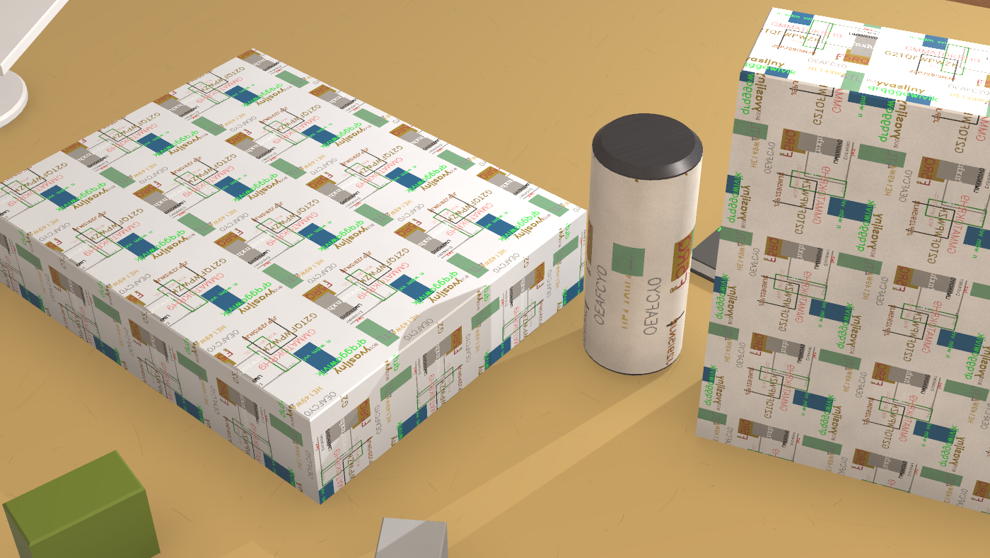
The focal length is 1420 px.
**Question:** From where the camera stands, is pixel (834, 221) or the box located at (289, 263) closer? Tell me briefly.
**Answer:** Pixel (834, 221), by the look of it.

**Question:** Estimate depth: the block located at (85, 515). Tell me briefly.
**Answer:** Close to 0.615 meters.

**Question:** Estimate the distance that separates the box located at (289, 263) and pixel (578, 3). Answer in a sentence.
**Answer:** I get 0.413 meters.

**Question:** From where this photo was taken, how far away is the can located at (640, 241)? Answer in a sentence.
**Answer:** I'd estimate 0.683 meters.

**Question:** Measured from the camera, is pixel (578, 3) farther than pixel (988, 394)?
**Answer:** Yes.

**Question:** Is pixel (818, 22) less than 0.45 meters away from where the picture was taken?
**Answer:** No.

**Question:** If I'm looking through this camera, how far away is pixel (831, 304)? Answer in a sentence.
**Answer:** Pixel (831, 304) sits about 0.630 meters away.

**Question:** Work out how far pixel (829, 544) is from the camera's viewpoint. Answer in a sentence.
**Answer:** I'd estimate 0.658 meters.

